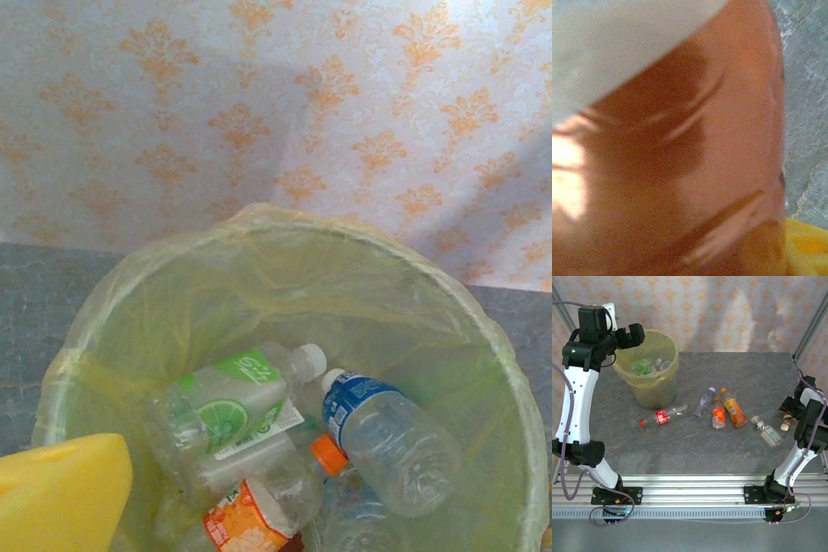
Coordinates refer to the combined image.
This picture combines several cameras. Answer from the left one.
Robot self-check: advance 33 cm in gripper direction; still short of the bin at <504, 368>?

No.

to point at the orange-label bottle at <247, 519> how must the gripper move in left right and up down

7.4 cm left and 23.3 cm down.

The blue-label bottle at <384, 432>, left or right of the fingertips, and how much?

2.5 cm right or so.

Give the lateral move that would center the gripper on the green-label bottle at <229, 407>.

Around 8.9 cm left.

how far do I still have to push forward to be even with the blue-label bottle at <384, 432>

17.5 cm forward.

The bin at <504, 368>, left of the hand or right of it?

Right, no doubt.

